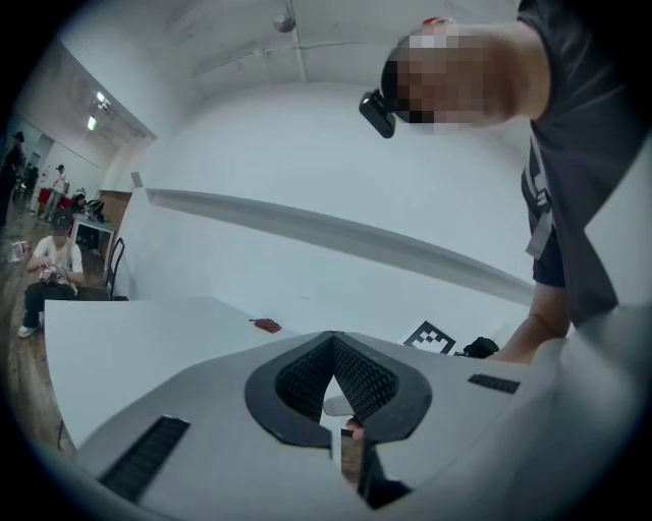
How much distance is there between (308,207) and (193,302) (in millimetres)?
851

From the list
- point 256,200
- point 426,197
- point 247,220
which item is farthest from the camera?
point 247,220

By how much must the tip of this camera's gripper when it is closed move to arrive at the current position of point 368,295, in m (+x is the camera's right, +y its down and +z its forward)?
(0.220, 0.150, 0.728)

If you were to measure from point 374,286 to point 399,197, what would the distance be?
1.647 feet

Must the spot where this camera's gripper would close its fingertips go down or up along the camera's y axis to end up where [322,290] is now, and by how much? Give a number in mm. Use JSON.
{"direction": "down", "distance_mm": 123}

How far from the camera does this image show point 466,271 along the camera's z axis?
2.580 ft

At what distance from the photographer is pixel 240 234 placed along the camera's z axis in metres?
0.945

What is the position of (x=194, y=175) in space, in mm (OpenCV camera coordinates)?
(-1054, -666, 894)

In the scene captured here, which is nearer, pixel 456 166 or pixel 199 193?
pixel 456 166

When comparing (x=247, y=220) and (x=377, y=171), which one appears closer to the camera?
(x=377, y=171)

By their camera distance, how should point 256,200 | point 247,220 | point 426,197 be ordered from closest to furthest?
point 426,197, point 256,200, point 247,220

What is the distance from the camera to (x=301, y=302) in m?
0.865

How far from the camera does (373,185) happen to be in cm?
75.4

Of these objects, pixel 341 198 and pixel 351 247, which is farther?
pixel 351 247

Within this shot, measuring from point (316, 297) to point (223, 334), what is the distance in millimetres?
506

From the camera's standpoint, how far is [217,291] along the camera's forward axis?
3.010ft

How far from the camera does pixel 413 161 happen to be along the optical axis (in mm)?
756

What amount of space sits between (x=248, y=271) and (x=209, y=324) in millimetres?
403

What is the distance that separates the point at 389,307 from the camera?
32.29 inches

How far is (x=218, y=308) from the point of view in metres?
0.779

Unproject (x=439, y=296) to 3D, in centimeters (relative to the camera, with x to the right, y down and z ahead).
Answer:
(67.5, 22.4, 79.7)

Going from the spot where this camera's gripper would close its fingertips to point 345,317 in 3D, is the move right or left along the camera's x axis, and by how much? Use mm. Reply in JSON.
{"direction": "right", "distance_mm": 95}

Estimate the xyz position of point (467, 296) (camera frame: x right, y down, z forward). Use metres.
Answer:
(0.896, 0.239, 0.776)

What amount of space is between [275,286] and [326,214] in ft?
1.686

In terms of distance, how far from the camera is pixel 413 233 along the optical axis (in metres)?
0.707

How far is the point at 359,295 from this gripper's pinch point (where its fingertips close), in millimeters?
765

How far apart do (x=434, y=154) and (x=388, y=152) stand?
324 mm
